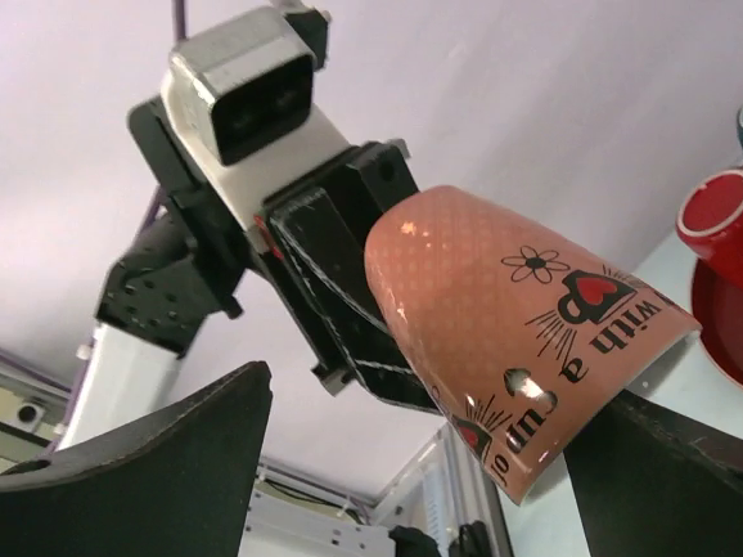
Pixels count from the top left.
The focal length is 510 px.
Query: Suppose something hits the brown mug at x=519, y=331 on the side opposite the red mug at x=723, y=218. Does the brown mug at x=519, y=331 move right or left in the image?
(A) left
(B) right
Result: (B)
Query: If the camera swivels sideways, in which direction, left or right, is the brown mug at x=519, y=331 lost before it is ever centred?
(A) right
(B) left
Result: (B)
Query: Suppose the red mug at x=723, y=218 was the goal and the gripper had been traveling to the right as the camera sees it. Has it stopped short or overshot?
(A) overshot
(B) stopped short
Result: (B)
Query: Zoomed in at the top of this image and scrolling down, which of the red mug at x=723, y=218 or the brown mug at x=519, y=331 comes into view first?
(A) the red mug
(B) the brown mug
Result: (A)
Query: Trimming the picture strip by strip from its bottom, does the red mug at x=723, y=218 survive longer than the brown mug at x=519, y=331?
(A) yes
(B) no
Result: (A)
